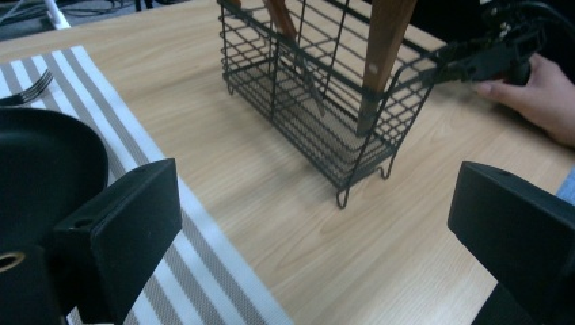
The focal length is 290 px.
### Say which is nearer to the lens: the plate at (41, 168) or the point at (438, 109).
The plate at (41, 168).

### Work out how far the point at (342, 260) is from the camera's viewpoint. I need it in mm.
243 millimetres.

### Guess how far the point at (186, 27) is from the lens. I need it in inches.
18.1 inches.

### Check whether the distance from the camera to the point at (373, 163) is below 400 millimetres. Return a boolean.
True

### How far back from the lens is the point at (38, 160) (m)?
0.268 metres.

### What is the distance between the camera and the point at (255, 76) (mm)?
391 millimetres.

